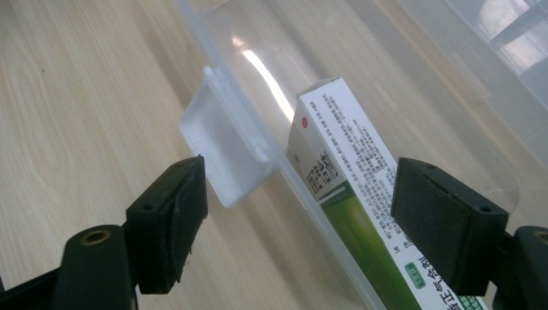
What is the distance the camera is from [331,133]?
0.145m

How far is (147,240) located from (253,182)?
3.70 inches

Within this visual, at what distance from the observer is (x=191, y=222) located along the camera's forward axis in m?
0.084

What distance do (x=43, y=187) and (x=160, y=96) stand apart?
122 millimetres

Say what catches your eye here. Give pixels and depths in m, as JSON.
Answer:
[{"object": "tab handle", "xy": [222, 145], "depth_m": 0.174}]

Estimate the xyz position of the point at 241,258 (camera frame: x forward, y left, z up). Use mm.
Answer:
(221, 26, -82)

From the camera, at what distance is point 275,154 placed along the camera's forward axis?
14.0 cm

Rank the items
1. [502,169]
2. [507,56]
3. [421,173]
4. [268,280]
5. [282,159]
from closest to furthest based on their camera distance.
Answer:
1. [421,173]
2. [282,159]
3. [268,280]
4. [502,169]
5. [507,56]

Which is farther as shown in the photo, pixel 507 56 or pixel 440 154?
pixel 507 56

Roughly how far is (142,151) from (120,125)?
0.106 feet

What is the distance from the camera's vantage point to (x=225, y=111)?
148 millimetres

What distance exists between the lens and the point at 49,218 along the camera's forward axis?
224 mm

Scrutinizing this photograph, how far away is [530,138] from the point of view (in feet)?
0.837

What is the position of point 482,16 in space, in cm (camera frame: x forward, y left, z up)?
(29.0, -21.8, 14.4)

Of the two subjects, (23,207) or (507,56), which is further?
(507,56)

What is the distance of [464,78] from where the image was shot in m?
0.270

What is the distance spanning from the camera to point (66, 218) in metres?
0.224

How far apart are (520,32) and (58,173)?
1.500 ft
